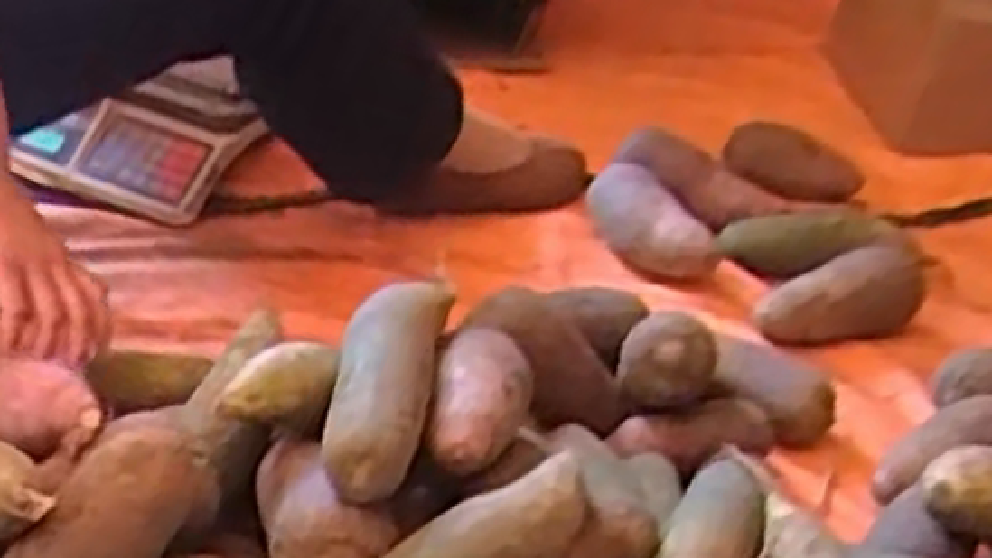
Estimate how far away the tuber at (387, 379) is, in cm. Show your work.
Edges: (407, 280), (354, 503)
Actual span ≈ 13.5 cm
Span in the image = √((407 − 354)² + (503 − 280)²) = 229 px
Focal length ≈ 1390 px
Depth = focal length × actual span ÷ span in the image = 1390 × 13.5 ÷ 229 = 81.9 cm
